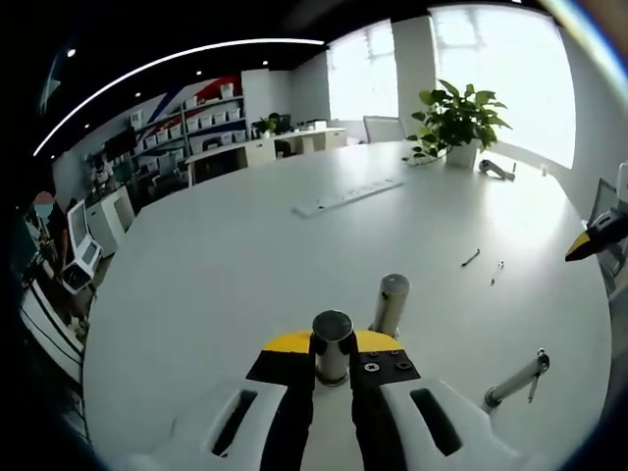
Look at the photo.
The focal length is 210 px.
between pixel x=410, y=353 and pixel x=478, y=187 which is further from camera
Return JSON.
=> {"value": "pixel x=478, y=187"}
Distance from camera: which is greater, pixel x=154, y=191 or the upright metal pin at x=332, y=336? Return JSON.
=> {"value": "pixel x=154, y=191"}
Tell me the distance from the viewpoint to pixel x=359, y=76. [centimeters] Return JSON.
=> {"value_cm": 267.1}
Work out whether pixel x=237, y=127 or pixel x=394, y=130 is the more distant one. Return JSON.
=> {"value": "pixel x=237, y=127"}
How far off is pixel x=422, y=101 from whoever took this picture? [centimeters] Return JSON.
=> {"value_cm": 64.6}
